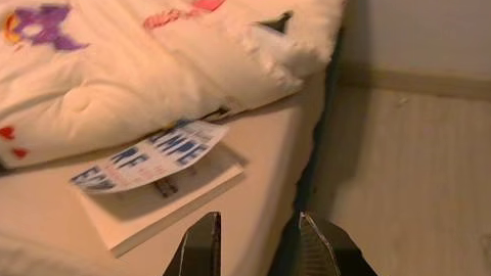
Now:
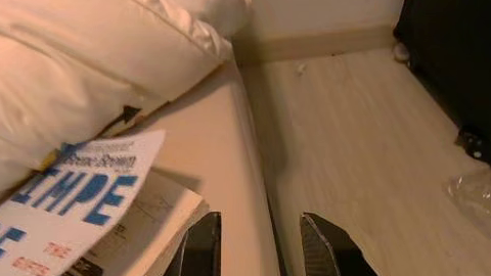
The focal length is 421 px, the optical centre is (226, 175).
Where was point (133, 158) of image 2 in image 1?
[210, 138]
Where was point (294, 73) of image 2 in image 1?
[394, 103]
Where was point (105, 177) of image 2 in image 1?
[195, 142]
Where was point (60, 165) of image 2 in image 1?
[177, 129]
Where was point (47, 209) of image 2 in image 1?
[162, 150]
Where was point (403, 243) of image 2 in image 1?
[420, 269]
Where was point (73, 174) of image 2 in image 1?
[181, 136]
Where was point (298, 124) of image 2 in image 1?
[378, 146]
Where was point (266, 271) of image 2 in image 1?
[259, 220]
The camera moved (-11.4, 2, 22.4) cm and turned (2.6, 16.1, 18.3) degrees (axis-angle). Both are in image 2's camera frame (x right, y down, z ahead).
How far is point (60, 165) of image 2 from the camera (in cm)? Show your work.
Same point in image 1: (177, 129)
Lens distortion: small
With the camera's turn undone = (177, 129) rotated by (-2.6, -16.1, -18.3) degrees = (42, 184)
Disparity in y = 184 − 165 = 19 px
Pixels from centre = 184 − 175 = 9 px
Depth = (focal length × move down − pixels from centre × move ahead) ÷ disparity = (421 × 2 − 9 × 22.4) ÷ 19 = (842 − 201.6) ÷ 19 = 640.4 ÷ 19 = 33.7 cm
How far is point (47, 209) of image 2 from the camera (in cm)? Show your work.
Same point in image 1: (162, 150)
Lens distortion: small
With the camera's turn undone = (162, 150) rotated by (-2.6, -16.1, -18.3) degrees = (32, 211)
Disparity in x = 32 − 47 = -15 px
Pixels from centre = 32 − 226 = -194 px
Depth = (focal length × move right − pixels from centre × move ahead) ÷ disparity = (421 × (-11.4) − (-194) × 22.4) ÷ (-15) = (-4799.4 − (-4345.6)) ÷ (-15) = -453.8 ÷ (-15) = 30.3 cm
